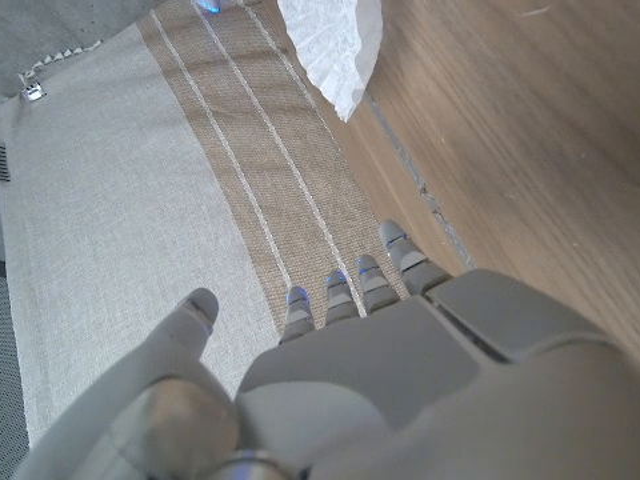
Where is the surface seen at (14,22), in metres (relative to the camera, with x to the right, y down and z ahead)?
(-0.748, -0.489, 0.746)

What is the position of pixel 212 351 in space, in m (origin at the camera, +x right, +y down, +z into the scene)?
(-0.207, 0.198, 0.573)

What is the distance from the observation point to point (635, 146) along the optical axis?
0.103 metres

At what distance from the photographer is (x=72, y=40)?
831 mm

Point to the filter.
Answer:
[335, 48]

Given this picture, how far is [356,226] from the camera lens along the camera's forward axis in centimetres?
58.4

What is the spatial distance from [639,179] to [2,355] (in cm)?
172.7

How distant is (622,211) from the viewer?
11.6cm

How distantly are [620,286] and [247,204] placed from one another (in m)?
0.590

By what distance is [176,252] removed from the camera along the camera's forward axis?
638mm

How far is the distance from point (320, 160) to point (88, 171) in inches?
22.73

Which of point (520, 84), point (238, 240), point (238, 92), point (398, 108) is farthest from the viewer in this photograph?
point (238, 92)

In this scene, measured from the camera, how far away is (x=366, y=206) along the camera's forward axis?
0.589m

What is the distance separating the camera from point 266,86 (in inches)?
27.86

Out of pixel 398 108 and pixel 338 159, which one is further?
pixel 338 159

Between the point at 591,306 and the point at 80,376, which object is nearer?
the point at 591,306

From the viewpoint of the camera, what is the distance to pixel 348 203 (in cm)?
59.8

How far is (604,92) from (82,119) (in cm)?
101.8
